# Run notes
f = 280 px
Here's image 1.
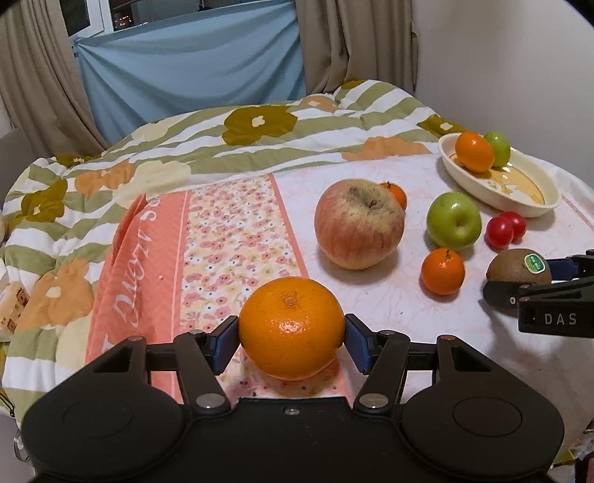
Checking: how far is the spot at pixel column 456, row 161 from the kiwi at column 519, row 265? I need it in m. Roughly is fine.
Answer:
Approximately 0.23 m.
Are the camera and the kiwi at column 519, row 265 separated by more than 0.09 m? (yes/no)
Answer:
Yes.
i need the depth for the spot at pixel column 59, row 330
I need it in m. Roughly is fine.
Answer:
Approximately 0.40 m.
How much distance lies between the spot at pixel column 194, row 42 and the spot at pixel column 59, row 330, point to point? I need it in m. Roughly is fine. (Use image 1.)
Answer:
Approximately 1.36 m.
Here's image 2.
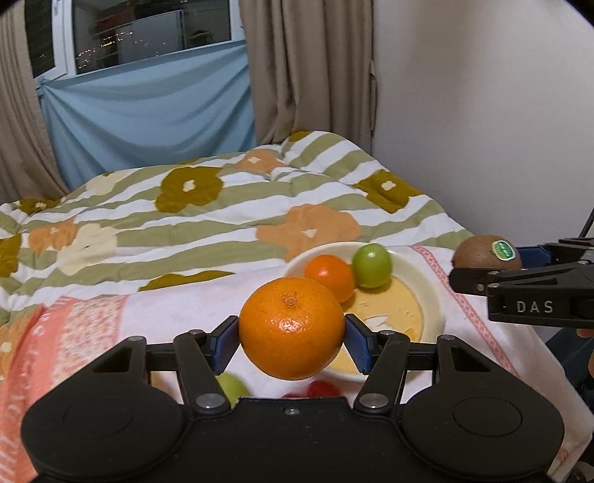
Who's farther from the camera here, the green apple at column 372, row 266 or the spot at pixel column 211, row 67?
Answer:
The spot at pixel column 211, row 67.
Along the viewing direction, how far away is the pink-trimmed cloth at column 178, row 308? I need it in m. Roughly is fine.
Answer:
Approximately 0.33 m.
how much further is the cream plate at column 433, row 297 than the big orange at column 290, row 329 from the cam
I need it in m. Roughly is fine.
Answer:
Approximately 0.18 m.
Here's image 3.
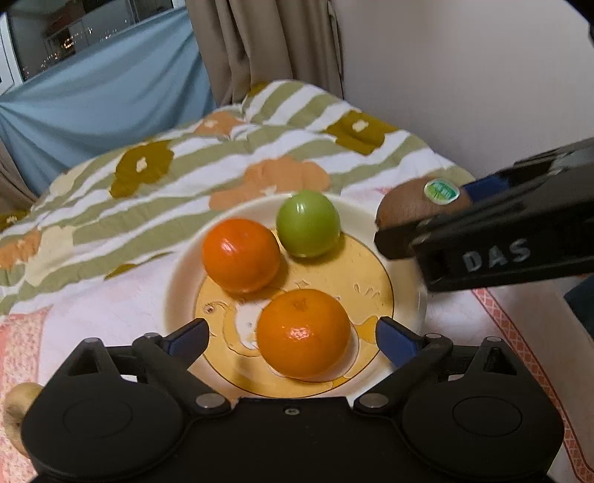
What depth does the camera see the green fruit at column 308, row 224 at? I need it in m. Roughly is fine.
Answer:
Approximately 0.22 m.
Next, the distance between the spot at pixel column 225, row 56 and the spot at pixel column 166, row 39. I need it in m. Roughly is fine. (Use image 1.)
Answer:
Approximately 0.33 m.
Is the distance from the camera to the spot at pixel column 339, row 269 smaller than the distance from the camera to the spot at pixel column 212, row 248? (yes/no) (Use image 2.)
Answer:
Yes.
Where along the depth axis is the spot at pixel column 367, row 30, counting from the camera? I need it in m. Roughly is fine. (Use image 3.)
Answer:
Approximately 0.81 m.
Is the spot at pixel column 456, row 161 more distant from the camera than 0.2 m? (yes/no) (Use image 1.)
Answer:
Yes.
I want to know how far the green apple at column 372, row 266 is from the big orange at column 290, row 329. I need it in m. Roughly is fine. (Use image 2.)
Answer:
Approximately 0.22 m.
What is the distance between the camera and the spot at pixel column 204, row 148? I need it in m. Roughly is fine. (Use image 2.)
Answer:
Approximately 1.36 m.
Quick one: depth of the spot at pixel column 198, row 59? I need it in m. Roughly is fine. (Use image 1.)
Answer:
Approximately 1.07 m.
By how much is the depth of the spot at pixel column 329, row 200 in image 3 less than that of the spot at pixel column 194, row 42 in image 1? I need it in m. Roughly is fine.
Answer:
0.76 m.
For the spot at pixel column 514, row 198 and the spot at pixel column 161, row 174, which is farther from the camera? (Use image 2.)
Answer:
The spot at pixel column 161, row 174.
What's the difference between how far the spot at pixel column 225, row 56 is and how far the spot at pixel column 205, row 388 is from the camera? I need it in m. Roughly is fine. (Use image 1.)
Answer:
Approximately 1.04 m.
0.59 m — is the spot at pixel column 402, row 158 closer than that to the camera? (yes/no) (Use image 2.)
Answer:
No.
